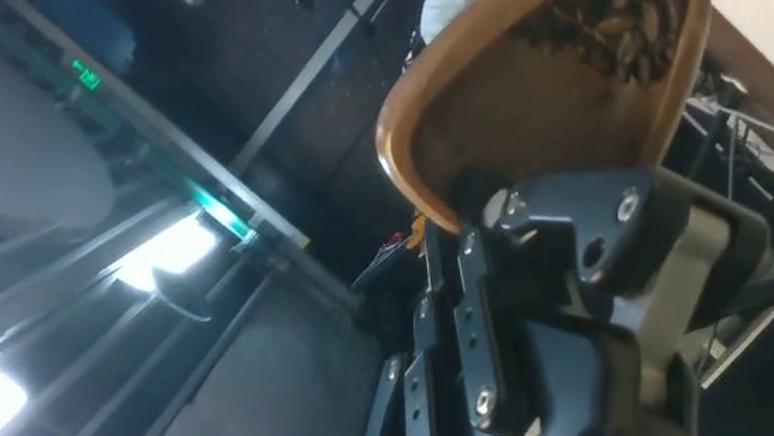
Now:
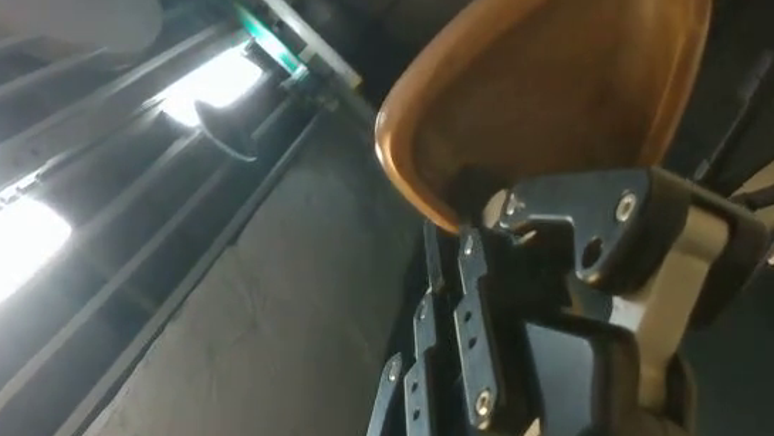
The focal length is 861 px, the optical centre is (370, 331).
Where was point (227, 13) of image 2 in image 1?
[178, 187]
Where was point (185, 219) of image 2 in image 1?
[142, 380]
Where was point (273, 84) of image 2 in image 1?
[225, 249]
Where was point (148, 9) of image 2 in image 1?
[102, 186]
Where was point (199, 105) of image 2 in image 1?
[154, 271]
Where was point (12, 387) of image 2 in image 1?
out of view
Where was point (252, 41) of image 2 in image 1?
[202, 211]
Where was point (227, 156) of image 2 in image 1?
[183, 318]
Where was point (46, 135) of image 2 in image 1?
[3, 307]
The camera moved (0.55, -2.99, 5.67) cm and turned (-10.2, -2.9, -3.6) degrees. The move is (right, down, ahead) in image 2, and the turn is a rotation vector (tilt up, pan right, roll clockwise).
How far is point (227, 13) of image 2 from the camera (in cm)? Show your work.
In image 1: (178, 187)
Lens distortion: small
Without the rotation = (178, 187) rotated by (10.2, 2.9, 3.6) degrees = (230, 14)
Shift in x = 230 - 227 = 3 px, too small to triangulate
Depth by eye ~ 438.1 cm
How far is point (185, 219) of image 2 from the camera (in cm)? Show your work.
In image 1: (142, 380)
Lens distortion: small
Without the rotation = (142, 380) rotated by (10.2, 2.9, 3.6) degrees = (189, 214)
Shift in y = 214 - 219 = -5 px, too small to triangulate
Depth by eye ~ 315.0 cm
